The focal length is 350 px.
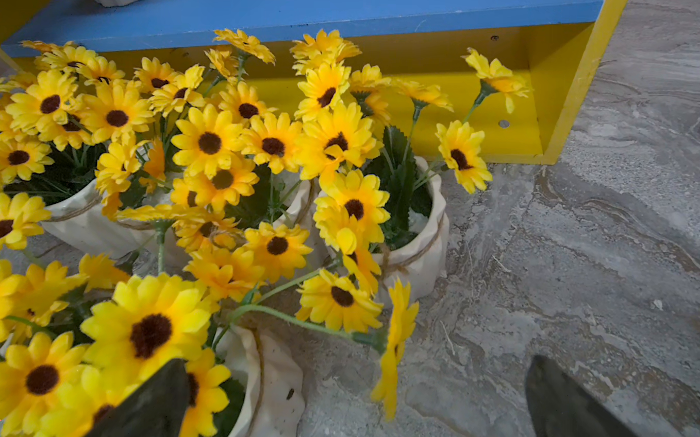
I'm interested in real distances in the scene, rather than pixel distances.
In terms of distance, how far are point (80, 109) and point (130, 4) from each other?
0.177m

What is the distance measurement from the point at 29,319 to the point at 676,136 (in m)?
0.470

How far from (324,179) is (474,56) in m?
0.094

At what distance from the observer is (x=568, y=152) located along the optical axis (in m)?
0.310

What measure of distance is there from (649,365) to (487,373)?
10.1 centimetres

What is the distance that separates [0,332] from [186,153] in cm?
9.6

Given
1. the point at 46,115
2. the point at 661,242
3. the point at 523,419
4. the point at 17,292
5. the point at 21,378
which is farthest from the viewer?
the point at 661,242

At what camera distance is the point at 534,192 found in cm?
29.8

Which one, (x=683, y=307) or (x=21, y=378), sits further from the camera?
(x=683, y=307)

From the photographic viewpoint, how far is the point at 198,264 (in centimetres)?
16.4

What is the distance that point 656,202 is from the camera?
0.894ft

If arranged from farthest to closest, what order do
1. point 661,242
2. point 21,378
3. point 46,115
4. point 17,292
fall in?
point 661,242 → point 46,115 → point 21,378 → point 17,292

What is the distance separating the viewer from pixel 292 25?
25.0 cm

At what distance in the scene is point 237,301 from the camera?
0.160 meters

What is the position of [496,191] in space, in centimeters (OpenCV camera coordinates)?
(13.1, -2.4, 30.7)

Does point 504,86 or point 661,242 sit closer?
point 504,86

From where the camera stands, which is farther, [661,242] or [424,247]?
[661,242]

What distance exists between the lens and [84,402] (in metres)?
0.126

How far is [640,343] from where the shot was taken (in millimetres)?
232

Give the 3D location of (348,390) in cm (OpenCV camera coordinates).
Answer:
(-0.1, 11.1, 25.7)

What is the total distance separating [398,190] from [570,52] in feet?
0.535

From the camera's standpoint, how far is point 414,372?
0.829 feet

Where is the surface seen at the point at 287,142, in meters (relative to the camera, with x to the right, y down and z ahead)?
(-0.035, -0.040, 0.191)
